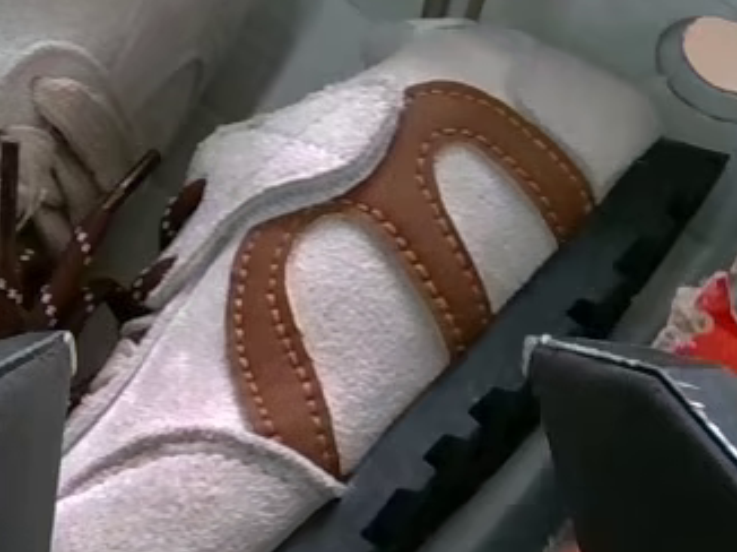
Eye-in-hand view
i need the depth for pixel <299, 64>
Answer: 21.9 cm
For this image, determine the depth of pixel <342, 372>.
Answer: 13.5 cm
Can you measure pixel <677, 453> to pixel <89, 469>?
Answer: 8.2 cm
How far would I have to move to get from pixel <460, 392> to pixel <342, 372> in a straight line?
Answer: 1.9 cm
Checking: how far is pixel <37, 492> from my camera right now?
Answer: 8.2 cm
Pixel <89, 469> farther than pixel <677, 453> by?
Answer: 4.8 cm
Which is closer to the camera if you compare pixel <460, 392> and pixel <695, 186>?
Answer: Pixel <460, 392>
